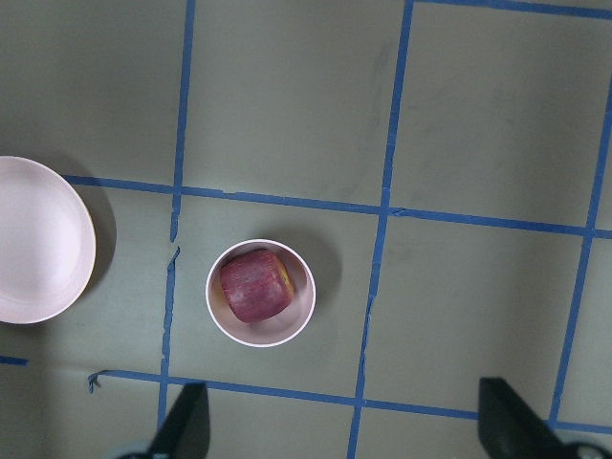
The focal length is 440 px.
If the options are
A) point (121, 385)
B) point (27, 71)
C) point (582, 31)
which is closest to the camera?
point (582, 31)

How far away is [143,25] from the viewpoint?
50.0cm

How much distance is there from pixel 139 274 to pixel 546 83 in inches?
20.42

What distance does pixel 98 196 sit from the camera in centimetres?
52.7

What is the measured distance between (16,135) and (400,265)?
1.568ft

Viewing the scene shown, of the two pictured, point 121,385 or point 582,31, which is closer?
point 582,31

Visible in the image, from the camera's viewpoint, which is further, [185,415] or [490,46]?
[490,46]

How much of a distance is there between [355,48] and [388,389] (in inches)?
15.91

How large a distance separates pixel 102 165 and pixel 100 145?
0.023 m

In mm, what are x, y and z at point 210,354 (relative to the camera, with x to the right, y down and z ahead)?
(-119, 153, 551)

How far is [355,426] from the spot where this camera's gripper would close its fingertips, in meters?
0.437

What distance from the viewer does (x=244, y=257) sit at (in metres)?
0.497

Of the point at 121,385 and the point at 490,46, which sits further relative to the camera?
the point at 121,385

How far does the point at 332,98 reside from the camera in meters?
0.502

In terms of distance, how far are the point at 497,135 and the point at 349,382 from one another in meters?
0.340

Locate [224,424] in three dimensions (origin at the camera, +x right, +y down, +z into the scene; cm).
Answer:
(-10.5, 24.4, 56.1)

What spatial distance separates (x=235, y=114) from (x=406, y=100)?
7.66 inches

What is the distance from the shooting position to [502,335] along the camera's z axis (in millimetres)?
529

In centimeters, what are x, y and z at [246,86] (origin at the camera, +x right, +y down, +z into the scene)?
(-6.9, -16.4, 50.4)

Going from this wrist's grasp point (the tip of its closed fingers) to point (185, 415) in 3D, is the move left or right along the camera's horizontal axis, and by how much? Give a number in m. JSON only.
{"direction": "left", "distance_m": 0.046}

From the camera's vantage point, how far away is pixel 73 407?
0.566 metres

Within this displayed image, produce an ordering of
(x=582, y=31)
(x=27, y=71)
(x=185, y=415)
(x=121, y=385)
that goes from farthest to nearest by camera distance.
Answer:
1. (x=121, y=385)
2. (x=27, y=71)
3. (x=582, y=31)
4. (x=185, y=415)

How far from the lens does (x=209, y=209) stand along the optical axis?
52.6 centimetres

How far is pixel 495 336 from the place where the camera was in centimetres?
52.9

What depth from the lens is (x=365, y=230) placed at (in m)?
0.521

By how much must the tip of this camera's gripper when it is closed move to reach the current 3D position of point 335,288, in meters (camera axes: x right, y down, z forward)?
(0.021, 0.011, 0.373)

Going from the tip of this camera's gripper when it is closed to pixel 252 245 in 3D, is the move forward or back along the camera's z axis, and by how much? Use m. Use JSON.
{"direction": "forward", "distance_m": 0.348}
